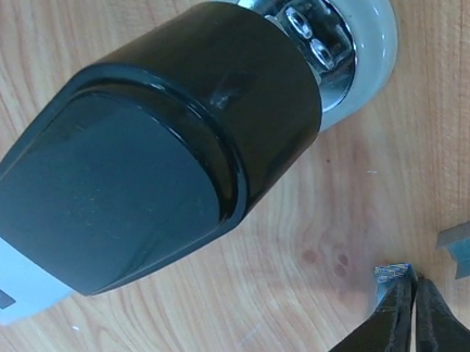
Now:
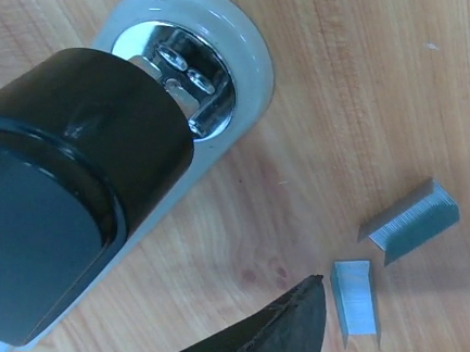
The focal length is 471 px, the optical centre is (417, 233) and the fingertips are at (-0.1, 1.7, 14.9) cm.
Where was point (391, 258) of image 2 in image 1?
[465, 272]
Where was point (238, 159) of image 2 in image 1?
[332, 138]
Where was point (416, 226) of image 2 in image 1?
out of view
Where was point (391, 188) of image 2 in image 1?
out of view
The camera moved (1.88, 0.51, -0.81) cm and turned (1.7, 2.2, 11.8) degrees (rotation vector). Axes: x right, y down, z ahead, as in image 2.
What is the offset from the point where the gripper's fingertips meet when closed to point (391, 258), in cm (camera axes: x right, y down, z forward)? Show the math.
Same point in image 1: (465, 272)
Lens distortion: small
Corrected for the turn = (465, 272) rotated by (-1.7, -2.2, -11.8) degrees = (455, 277)
Disparity in x = 455 - 391 = 64 px
Pixels from centre = 455 - 417 = 38 px
Depth = (focal length · move right - pixels from centre · move ahead) / disparity = (471 · 1.88 - 38 · (-0.81)) / 64 = (885.48 - (-30.78)) / 64 = 916.26 / 64 = 14.3 cm
Right of the camera = (x - centre x) · depth / focal length = (391 - 417) · 14.3 / 471 = -0.8 cm
Down from the camera = (y - centre y) · depth / focal length = (258 - 233) · 14.3 / 471 = 0.8 cm
From the fingertips = (right, down, depth) - fingertips = (-0.8, 0.8, 14.3) - (-0.1, 1.7, 14.9) = (-0.7, -0.9, -0.6) cm
Between the fingers? maybe
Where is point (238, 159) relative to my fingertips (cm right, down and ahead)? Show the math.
Same point in image 1: (332, 138)
Lens distortion: small
Corrected for the turn = (332, 138) rotated by (-1.7, -2.2, -11.8) degrees = (297, 173)
Disparity in x = 297 - 238 = 59 px
Pixels from centre = 297 - 417 = -120 px
Depth = (focal length · move right - pixels from centre · move ahead) / disparity = (471 · 1.88 - (-120) · (-0.81)) / 59 = (885.48 - 97.2) / 59 = 788.28 / 59 = 13.4 cm
Right of the camera = (x - centre x) · depth / focal length = (238 - 417) · 13.4 / 471 = -5.1 cm
Down from the camera = (y - centre y) · depth / focal length = (159 - 233) · 13.4 / 471 = -2.1 cm
From the fingertips = (right, down, depth) - fingertips = (-5.1, -2.1, 13.4) - (-0.1, 1.7, 14.9) = (-5.0, -3.8, -1.5) cm
Between the fingers? no
